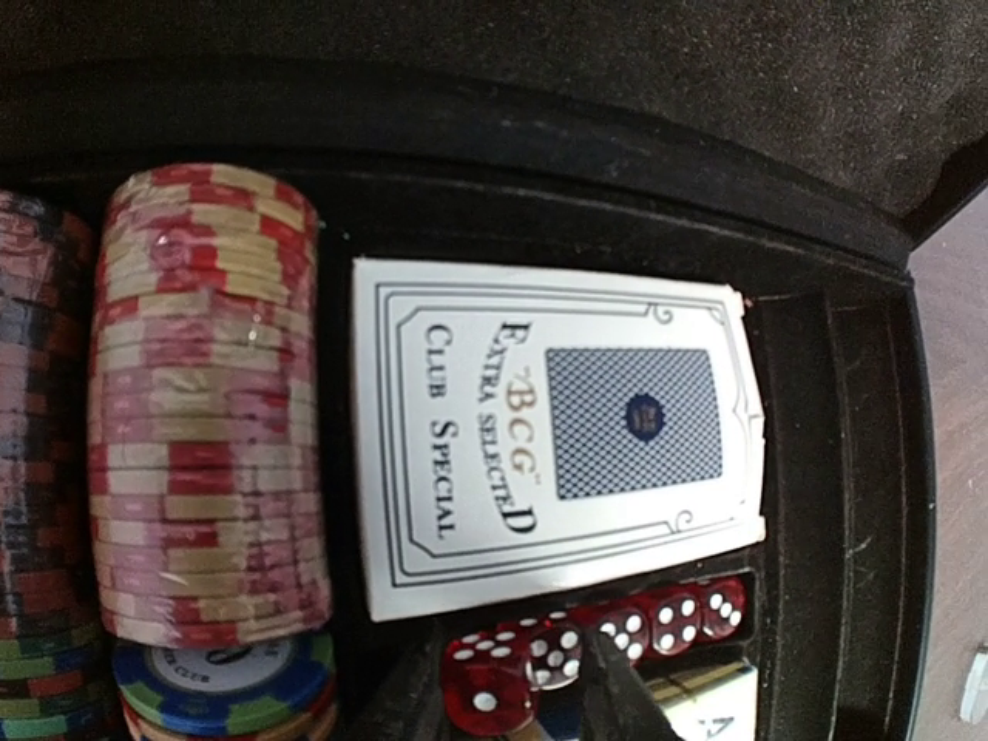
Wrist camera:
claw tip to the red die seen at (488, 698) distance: 1 centimeter
